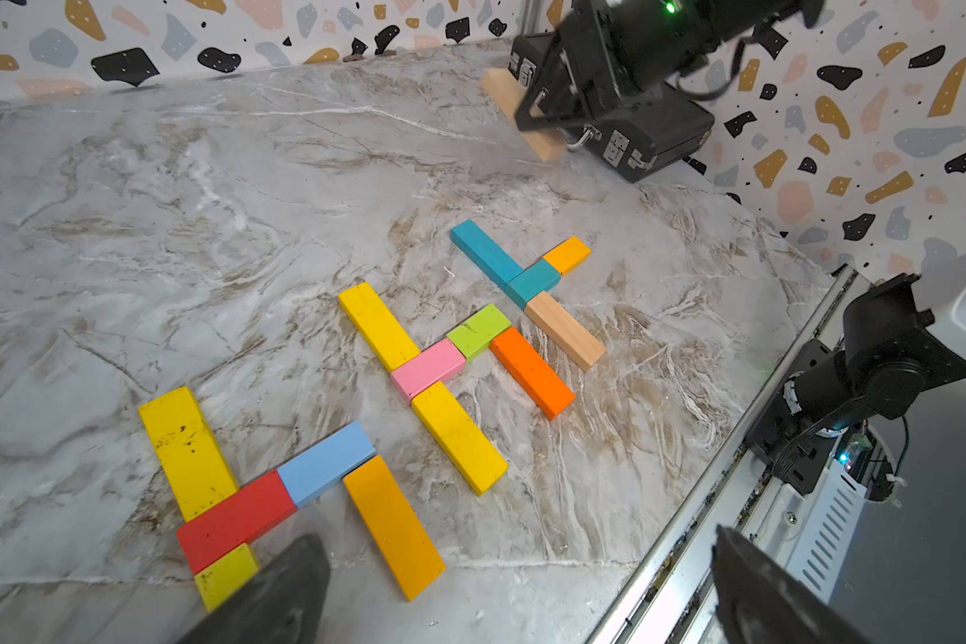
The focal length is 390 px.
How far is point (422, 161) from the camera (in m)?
0.500
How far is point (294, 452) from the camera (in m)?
0.291
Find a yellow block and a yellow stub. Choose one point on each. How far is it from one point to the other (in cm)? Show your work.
Yellow block: at (403, 541), depth ≈ 26.4 cm
Yellow stub: at (184, 442), depth ≈ 26.5 cm
Gap across the image ≈ 16.3 cm
Depth gap = 26.5 - 26.4 = 0.1 cm
Total distance = √(gap across the image² + depth gap²) = √(16.3² + 0.1²) = 16.3 cm
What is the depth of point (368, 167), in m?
0.471
